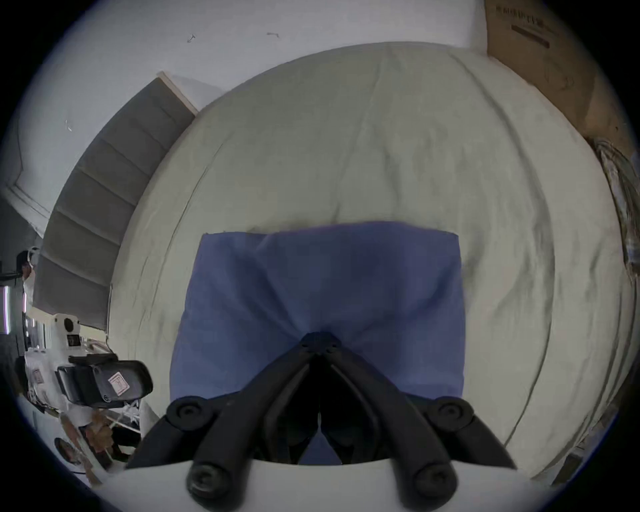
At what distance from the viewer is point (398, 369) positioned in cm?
10.1

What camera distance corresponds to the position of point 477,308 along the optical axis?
99 mm

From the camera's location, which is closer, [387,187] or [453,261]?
[453,261]

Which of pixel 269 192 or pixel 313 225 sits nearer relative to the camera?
pixel 313 225

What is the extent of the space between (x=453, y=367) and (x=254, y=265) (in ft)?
0.565

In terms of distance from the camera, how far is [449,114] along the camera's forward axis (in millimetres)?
162

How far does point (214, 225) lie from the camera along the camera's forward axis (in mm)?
215

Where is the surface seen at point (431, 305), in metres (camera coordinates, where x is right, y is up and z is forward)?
(0.074, -0.033, 0.109)

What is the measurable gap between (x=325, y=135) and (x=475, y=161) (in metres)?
0.177

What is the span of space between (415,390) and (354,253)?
0.106m

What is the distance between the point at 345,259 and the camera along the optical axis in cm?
13.7

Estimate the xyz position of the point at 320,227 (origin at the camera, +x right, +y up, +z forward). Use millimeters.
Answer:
(1, 23, 153)

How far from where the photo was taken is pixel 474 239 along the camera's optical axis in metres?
0.115

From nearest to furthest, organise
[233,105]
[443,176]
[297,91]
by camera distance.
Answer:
[443,176] → [297,91] → [233,105]

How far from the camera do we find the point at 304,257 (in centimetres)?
14.6

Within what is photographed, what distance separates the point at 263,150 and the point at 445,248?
10.03 inches

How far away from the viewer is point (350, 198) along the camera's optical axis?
162 mm

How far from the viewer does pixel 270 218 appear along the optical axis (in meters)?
0.185

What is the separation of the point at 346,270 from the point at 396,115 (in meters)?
0.212

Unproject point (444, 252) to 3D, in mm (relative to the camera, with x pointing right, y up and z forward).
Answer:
(89, 3, 117)

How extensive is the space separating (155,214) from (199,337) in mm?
368

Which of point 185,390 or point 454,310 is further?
point 185,390

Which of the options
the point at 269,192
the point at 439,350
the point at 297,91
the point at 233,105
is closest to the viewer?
the point at 439,350
